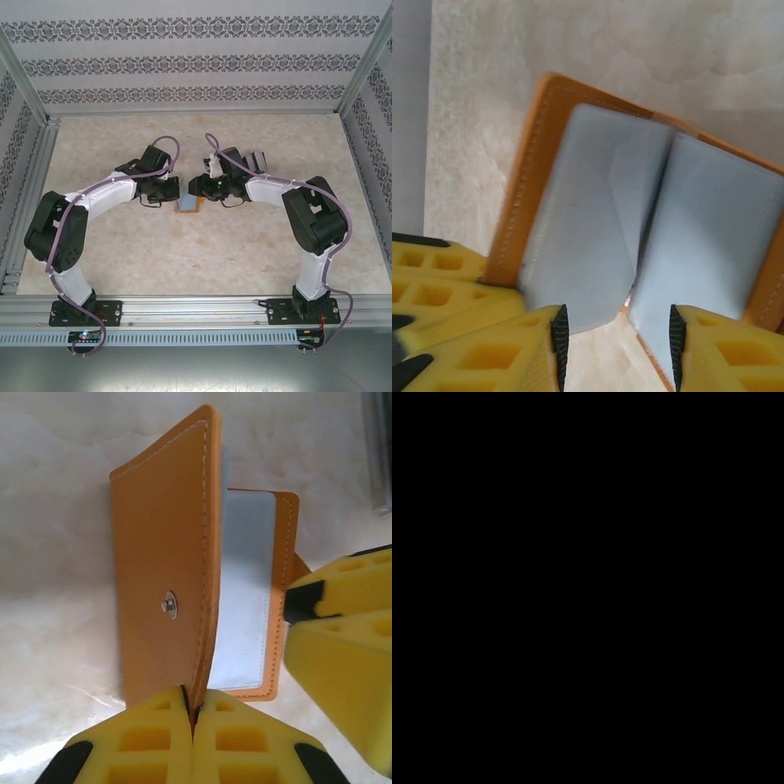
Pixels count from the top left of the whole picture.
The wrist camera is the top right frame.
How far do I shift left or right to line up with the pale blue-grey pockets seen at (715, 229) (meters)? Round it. 0.03 meters to the right.
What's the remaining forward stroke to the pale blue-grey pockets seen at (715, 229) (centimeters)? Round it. 2 centimeters forward.
